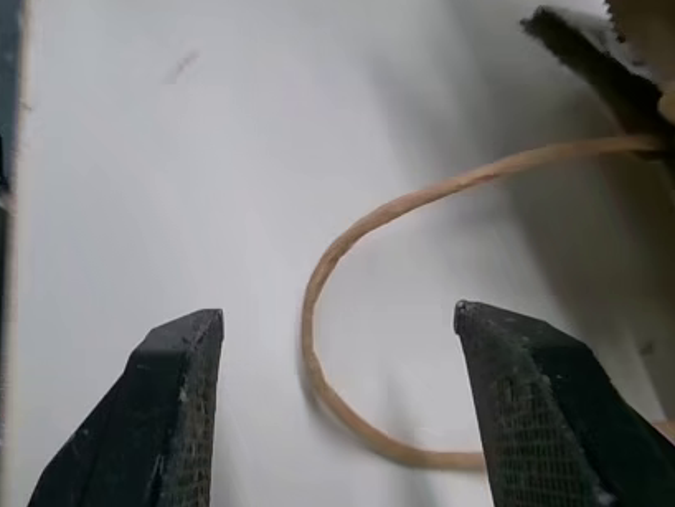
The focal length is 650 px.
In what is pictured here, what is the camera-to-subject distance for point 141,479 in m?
0.061

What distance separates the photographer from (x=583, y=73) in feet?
0.580

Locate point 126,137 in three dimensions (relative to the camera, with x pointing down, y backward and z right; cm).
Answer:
(-3.2, -17.6, -5.8)

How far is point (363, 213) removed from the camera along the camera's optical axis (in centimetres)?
17.8

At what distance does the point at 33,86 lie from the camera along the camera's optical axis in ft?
0.579

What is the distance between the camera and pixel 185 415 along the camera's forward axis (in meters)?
0.072

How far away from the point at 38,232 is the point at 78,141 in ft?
0.097

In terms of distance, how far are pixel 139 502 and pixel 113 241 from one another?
0.111 m

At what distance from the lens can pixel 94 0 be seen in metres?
0.195

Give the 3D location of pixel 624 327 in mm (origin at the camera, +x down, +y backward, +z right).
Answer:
(20, -180, 76)

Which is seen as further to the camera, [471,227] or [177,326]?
[471,227]

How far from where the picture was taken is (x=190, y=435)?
74 mm

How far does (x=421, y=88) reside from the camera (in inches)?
8.16

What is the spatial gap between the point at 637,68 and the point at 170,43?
0.416ft

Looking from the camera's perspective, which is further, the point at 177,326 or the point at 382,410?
the point at 382,410

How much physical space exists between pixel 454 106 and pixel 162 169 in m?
0.093

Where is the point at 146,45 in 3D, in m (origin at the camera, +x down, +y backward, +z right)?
(-0.062, -0.192, -0.057)

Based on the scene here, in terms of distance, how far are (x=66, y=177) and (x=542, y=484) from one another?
5.48 inches

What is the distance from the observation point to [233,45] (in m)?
0.199

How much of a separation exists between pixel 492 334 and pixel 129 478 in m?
0.050

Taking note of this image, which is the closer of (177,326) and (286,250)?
(177,326)
